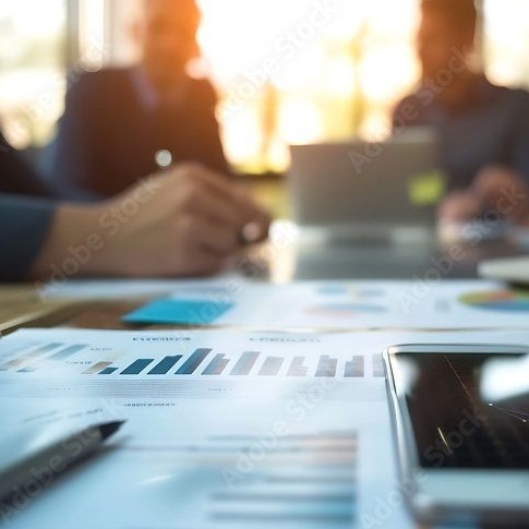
**Please determine how far apart the spot at pixel column 109, row 224 and the blue sticky note located at column 178, row 311 are.
[a] 289 millimeters
[b] 442 millimeters
[c] 189 millimeters
[d] 123 millimeters**
c

**Is the blue sticky note at less than 1100 millimeters from the camera?
[a] No
[b] Yes**
b

**How far off is the spot at pixel column 159, row 244 from whoever took this picture?
[a] 410 millimeters
[b] 632 millimeters
[c] 267 millimeters**
b

**what depth is the spot at pixel column 87, row 262 at
[a] 616 millimeters
[b] 1076 millimeters
[c] 1879 millimeters
[d] 353 millimeters**
a

**Please tell me the depth of the spot at pixel column 157, row 269 as seen from the camera.
[a] 1277 millimeters
[b] 631 millimeters
[c] 312 millimeters
[d] 154 millimeters**
b

**How far from the spot at pixel column 157, row 269 is the spot at pixel column 87, row 262?
[a] 15 millimeters
[b] 121 millimeters
[c] 30 millimeters
[d] 60 millimeters**
d

